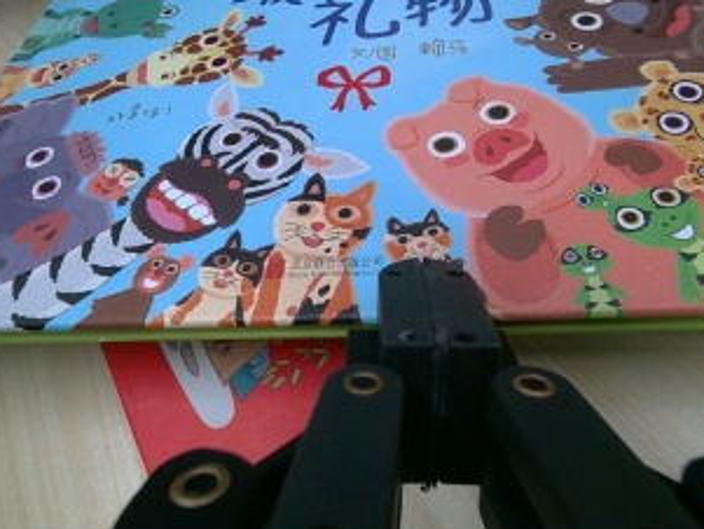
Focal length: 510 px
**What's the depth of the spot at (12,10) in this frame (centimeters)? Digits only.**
29.8

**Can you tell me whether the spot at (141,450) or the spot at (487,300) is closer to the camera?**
spot at (487,300)

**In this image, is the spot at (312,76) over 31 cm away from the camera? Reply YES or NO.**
NO.

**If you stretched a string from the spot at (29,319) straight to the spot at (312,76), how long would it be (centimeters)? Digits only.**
10.1

